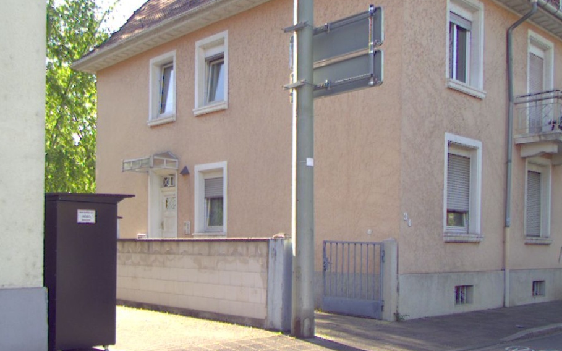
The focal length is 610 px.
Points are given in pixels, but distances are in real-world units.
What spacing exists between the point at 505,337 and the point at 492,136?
229 inches

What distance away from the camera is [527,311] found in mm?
14313

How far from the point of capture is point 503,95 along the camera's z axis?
16045 mm

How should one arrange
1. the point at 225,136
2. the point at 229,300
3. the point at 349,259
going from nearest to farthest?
the point at 229,300, the point at 349,259, the point at 225,136

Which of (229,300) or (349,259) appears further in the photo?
(349,259)

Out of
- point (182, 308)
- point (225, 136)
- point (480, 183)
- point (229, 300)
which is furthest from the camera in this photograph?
point (225, 136)

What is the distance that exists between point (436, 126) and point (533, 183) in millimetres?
5509

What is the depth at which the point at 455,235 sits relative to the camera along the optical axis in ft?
45.6

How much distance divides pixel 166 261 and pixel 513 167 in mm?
8985

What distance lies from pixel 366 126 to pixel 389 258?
2748 millimetres

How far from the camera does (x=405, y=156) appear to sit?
41.8 feet

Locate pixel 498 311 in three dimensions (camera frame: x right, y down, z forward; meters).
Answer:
(4.72, 2.90, 14.02)

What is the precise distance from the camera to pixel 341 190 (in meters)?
13.6

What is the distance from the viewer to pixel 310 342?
9.06 metres

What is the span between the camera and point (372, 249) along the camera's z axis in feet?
42.5

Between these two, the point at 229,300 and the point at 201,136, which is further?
the point at 201,136

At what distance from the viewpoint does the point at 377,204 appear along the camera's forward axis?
42.5 feet

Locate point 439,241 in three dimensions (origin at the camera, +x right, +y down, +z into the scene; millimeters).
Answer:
(3298, 1371, 13520)

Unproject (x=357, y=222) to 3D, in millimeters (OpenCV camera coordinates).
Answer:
(1559, 972, 13252)

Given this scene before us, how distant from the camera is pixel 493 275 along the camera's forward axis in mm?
15228

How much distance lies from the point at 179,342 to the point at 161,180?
34.6 ft

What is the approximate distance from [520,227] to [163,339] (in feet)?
36.6

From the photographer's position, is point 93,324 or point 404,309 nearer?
point 93,324
